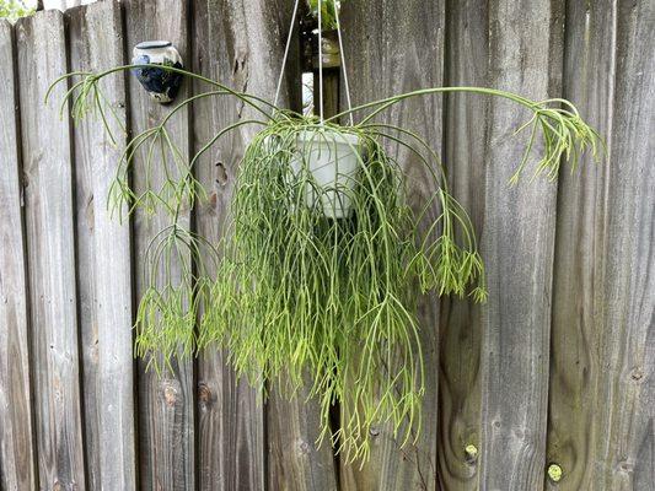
Measured from the camera, the closer of the surface at <251, 98> and the white hanging pot is the white hanging pot.
Measured from the camera, the closer of the blue ceramic wall planter and the thin green foliage is the thin green foliage.
From where the picture was taken, the surface at <455, 49> is about 4.5 ft away.
Measured from the camera, the surface at <420, 203> is 4.6 ft away.
Looking through the camera, the surface at <477, 345> is about 4.6 ft away.
The white hanging pot seen at <328, 170> and the thin green foliage seen at <313, 258> sit about 0.5 ft from each other.
